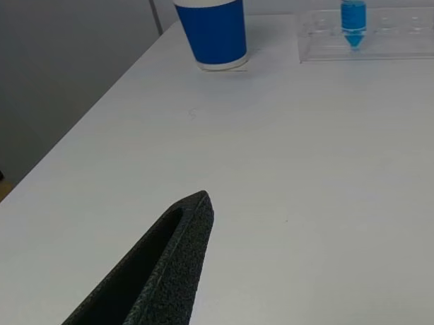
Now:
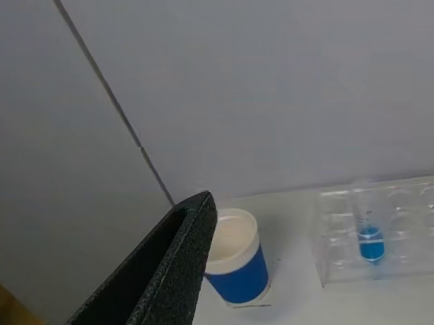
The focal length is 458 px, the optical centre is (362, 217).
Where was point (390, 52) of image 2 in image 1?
out of view
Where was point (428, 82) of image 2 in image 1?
out of view
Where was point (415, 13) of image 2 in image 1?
out of view
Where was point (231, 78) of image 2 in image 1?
out of view
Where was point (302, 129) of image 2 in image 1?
out of view
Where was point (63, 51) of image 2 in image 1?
out of view
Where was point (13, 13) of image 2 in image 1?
out of view
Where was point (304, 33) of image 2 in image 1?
out of view
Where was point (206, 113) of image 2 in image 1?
out of view
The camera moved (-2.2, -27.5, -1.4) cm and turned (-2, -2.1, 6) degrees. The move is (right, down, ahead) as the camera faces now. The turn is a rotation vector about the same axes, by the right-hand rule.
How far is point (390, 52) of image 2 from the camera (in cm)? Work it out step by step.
Match in image 1: out of view, so can't triangulate
Depth ~ 52.0 cm
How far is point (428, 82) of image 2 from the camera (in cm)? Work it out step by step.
Match in image 1: out of view, so can't triangulate
Depth ~ 54.8 cm
